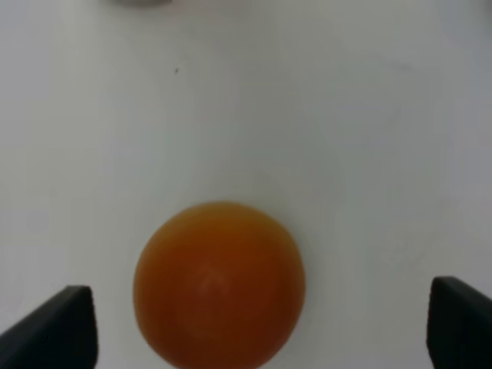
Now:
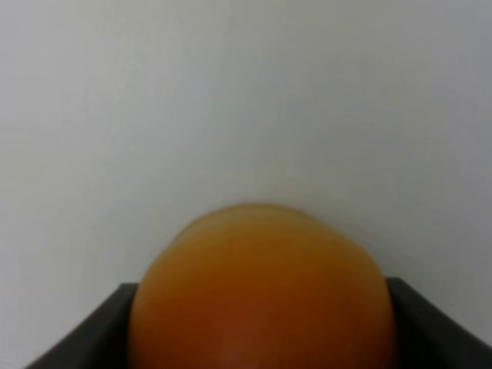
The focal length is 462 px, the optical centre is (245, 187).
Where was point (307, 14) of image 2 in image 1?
[248, 90]
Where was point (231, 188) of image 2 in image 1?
[205, 194]
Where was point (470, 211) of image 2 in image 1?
[353, 206]
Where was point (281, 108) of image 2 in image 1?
[235, 143]
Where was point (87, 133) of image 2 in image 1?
[115, 160]
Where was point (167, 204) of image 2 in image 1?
[164, 205]
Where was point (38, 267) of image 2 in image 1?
[79, 249]
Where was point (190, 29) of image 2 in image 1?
[180, 98]
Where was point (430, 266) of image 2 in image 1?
[331, 242]
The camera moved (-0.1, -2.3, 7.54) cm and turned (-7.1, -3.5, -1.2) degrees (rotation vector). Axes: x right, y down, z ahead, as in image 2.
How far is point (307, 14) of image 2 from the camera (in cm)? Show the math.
Same point in image 1: (248, 90)
Lens distortion: small
Corrected for the turn = (248, 90) rotated by (7.1, 3.5, 1.2) degrees = (280, 28)
Parallax in x = 280 - 307 = -27 px
Pixels from centre = 280 - 245 = 35 px
Depth = (focal length · move right - pixels from centre · move ahead) / parallax = (462 · (-0.1) - 35 · 7.54) / (-27) = (-46.2 - 263.9) / (-27) = -310.1 / (-27) = 11.5 cm
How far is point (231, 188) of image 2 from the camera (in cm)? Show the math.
Same point in image 1: (205, 194)
Lens distortion: small
Corrected for the turn = (205, 194) rotated by (7.1, 3.5, 1.2) degrees = (234, 136)
Parallax in y = 136 - 188 = -52 px
Pixels from centre = 136 - 187 = -51 px
Depth = (focal length · move down - pixels from centre · move ahead) / parallax = (462 · (-2.3) - (-51) · 7.54) / (-52) = (-1062.6 - (-384.54)) / (-52) = -678.06 / (-52) = 13.0 cm
